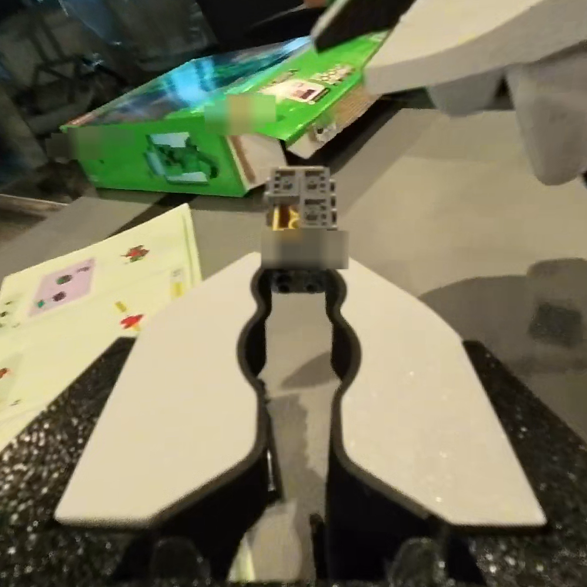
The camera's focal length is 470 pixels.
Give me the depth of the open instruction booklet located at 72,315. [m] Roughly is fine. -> 0.35 metres.
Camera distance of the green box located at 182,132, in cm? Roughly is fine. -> 41 centimetres.
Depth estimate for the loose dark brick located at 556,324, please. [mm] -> 215 millimetres.
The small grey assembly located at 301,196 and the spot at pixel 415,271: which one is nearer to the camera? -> The small grey assembly located at 301,196.
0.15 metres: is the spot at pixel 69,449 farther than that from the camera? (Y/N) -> N.
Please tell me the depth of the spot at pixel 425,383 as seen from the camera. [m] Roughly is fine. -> 0.09 metres.
